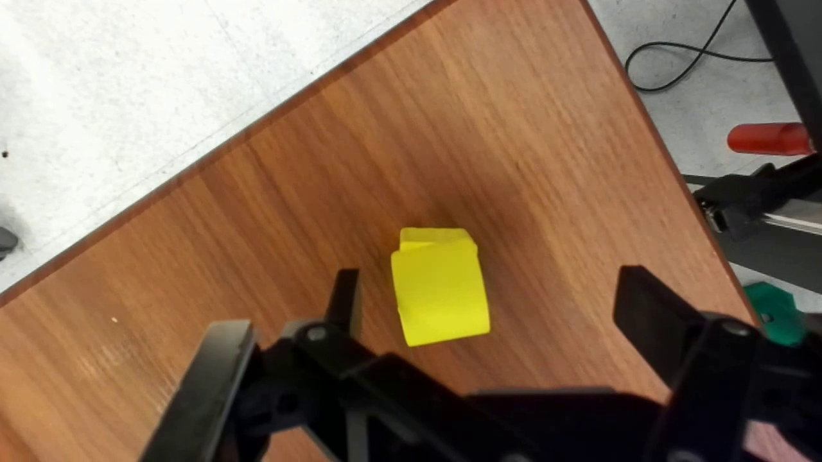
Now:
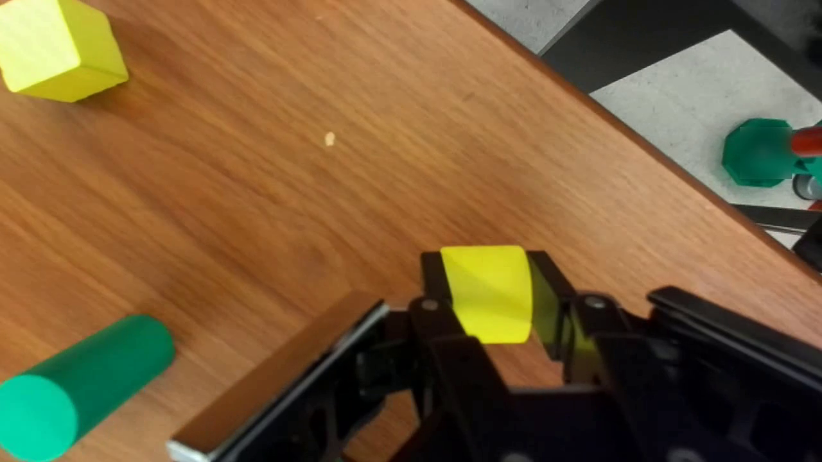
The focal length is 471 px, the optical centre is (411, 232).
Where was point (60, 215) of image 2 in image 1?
hidden
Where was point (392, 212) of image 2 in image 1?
out of view
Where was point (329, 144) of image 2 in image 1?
hidden
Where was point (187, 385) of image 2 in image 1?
out of view
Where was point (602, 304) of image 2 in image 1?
on the gripper
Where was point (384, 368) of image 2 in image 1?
on the gripper
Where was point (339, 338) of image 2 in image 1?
on the gripper
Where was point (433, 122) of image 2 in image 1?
hidden
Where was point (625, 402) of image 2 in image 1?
on the gripper
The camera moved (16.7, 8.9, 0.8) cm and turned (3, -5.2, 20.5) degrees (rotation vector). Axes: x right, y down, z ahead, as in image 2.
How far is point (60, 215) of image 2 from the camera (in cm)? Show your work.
Same point in image 1: hidden, so can't triangulate
Depth by eye ~ 20.3 cm
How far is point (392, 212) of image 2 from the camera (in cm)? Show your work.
Same point in image 1: out of view, so can't triangulate
Depth by eye ~ 19.6 cm
